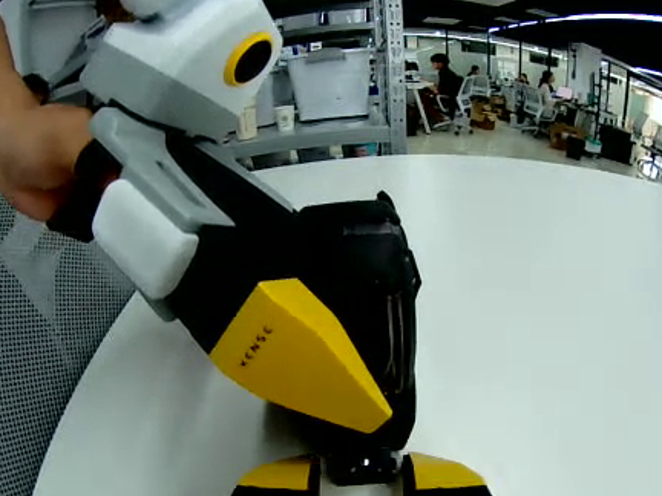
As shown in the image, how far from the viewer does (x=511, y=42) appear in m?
4.42

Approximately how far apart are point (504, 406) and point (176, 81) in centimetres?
19.5

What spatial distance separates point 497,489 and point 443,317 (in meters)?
0.11

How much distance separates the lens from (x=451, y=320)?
0.590ft

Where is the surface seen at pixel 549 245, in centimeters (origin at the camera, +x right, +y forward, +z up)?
(19.0, 24.0, 0.9)

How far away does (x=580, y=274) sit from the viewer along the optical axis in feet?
0.66

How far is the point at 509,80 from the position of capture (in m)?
4.62

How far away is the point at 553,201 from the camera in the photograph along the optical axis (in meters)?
0.32

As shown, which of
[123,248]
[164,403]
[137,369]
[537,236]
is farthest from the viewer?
[537,236]

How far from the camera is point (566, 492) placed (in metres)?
0.08

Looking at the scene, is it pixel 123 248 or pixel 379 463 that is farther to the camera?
pixel 379 463

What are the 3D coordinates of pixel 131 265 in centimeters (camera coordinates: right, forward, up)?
(-5.0, 7.0, -0.2)

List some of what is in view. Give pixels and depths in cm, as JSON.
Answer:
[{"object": "blade", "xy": [362, 463], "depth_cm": 10.2}]

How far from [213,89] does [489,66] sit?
20.408 feet

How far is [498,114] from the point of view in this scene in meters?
4.71

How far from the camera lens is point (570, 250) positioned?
230 millimetres

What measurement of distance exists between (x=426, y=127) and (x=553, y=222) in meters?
4.28

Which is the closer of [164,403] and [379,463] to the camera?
[379,463]
